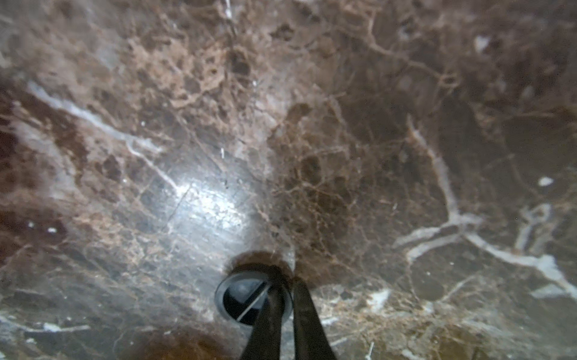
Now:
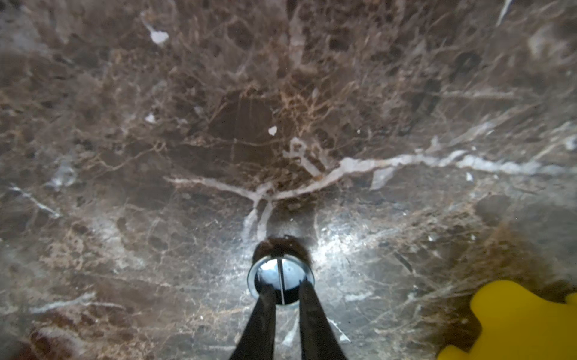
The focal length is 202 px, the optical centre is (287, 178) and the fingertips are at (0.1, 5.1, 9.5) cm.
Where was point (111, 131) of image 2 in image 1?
[427, 4]
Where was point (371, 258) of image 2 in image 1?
[459, 338]
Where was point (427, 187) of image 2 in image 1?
[558, 323]
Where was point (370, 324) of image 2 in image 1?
out of view
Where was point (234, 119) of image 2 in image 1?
[537, 136]
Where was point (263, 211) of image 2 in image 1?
[442, 237]
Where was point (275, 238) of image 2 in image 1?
[419, 266]
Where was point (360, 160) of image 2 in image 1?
[555, 267]
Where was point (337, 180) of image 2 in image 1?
[523, 265]
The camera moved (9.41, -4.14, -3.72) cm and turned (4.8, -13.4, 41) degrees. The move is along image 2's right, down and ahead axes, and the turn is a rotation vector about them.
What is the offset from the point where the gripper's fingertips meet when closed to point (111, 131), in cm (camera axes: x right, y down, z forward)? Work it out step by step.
In image 1: (427, 4)
Lens distortion: small
Without the rotation = (427, 4) rotated by (-4.8, 13.4, -41) degrees = (327, -51)
Shift in x = 327 - 111 = 216 px
Pixels from centre = 327 - 287 = 40 px
Depth = (focal length · move right - pixels from centre · move ahead) / shift = (202 · 9.41 - 40 · (-3.72)) / 216 = (1900.82 - (-148.8)) / 216 = 2049.62 / 216 = 9.5 cm
Right of the camera = (x - centre x) · depth / focal length = (111 - 287) · 9.5 / 202 = -8.3 cm
Down from the camera = (y - centre y) · depth / focal length = (131 - 178) · 9.5 / 202 = -2.2 cm
Offset = (right, down, depth) - fingertips = (-8.3, -2.2, 9.5) - (0.1, 5.1, 9.5) = (-8.4, -7.3, 0.0) cm
Would the fingertips close on that exact spot? no
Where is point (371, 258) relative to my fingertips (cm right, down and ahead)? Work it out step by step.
In image 1: (459, 338)
Lens distortion: small
Without the rotation = (459, 338) rotated by (-4.8, 13.4, -41) degrees = (687, 187)
Shift in x = 687 - 371 = 316 px
Pixels from centre = 687 - 287 = 400 px
Depth = (focal length · move right - pixels from centre · move ahead) / shift = (202 · 9.41 - 400 · (-3.72)) / 316 = (1900.82 - (-1488)) / 316 = 3388.82 / 316 = 10.7 cm
Right of the camera ≈ 4.5 cm
Down from the camera ≈ 3.9 cm
Offset = (right, down, depth) - fingertips = (4.5, 3.9, 10.7) - (0.1, 5.1, 9.5) = (4.4, -1.2, 1.2) cm
Would the fingertips close on that exact spot? no
